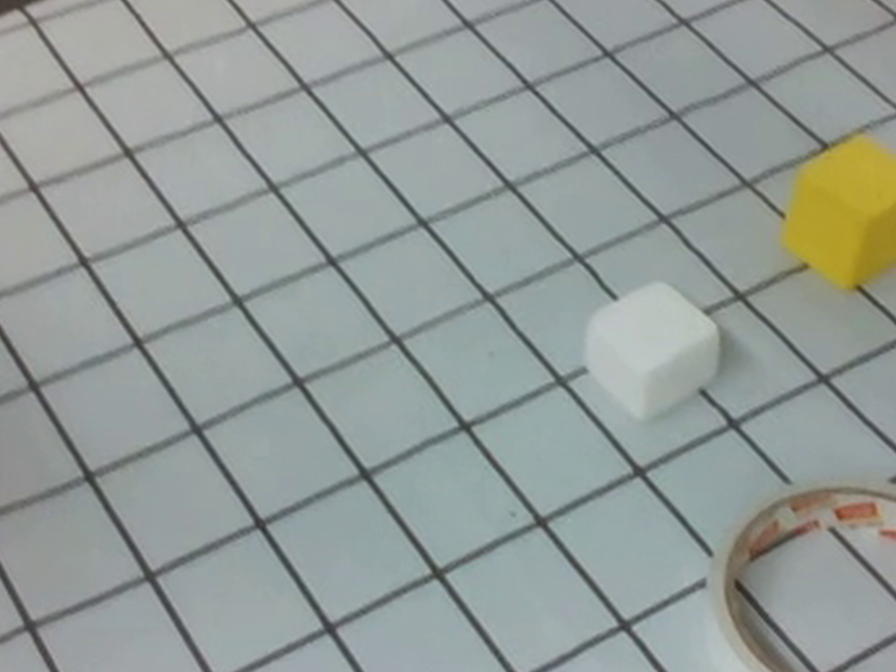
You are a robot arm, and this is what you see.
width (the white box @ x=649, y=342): 41 mm.
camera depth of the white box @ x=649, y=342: 530 mm.
